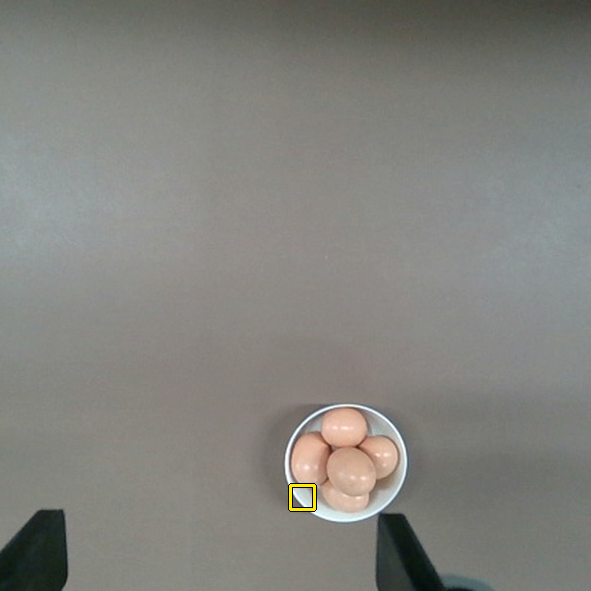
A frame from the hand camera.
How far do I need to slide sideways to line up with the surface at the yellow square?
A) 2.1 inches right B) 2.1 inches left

A

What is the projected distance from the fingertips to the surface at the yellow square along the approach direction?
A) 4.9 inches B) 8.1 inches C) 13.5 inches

C

